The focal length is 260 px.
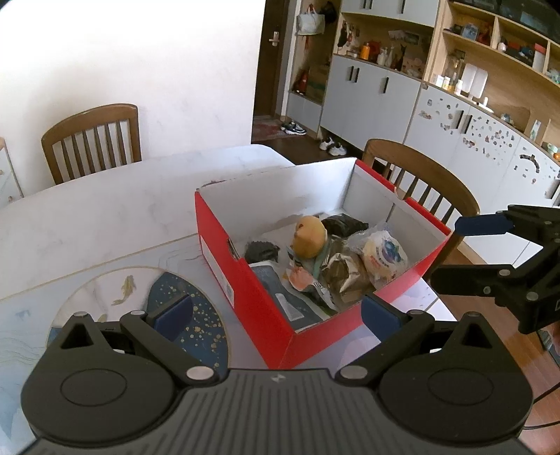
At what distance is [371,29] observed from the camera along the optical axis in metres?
1.861

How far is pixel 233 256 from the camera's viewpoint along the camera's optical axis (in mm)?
249

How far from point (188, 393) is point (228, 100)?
135.3 centimetres

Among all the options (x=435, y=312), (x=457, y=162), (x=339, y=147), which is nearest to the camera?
(x=435, y=312)

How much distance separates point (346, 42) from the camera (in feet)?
6.593

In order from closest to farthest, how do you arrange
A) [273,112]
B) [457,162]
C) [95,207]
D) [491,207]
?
[95,207] → [491,207] → [457,162] → [273,112]

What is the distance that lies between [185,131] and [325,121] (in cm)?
175.6

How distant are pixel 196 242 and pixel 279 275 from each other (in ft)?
0.516

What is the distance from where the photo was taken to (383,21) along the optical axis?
159.7cm

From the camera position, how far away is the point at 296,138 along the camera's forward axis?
2.732 meters

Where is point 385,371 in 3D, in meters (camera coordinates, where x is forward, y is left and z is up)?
(0.060, -0.029, -0.037)

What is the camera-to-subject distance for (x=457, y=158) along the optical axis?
4.808 ft

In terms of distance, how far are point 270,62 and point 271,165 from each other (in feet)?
8.989

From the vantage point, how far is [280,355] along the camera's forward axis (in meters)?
0.214

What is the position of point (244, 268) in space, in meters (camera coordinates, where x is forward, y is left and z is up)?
(0.228, 0.029, -0.030)

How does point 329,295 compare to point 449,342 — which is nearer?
point 449,342

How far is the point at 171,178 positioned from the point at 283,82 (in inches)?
111.06

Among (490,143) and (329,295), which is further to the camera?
(490,143)

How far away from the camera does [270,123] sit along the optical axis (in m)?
2.916

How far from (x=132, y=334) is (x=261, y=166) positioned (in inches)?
21.40

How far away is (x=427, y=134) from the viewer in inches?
63.55

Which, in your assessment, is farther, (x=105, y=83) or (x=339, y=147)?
(x=339, y=147)

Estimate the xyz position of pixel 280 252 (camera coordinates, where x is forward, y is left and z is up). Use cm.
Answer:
(38.9, -0.4, -2.8)
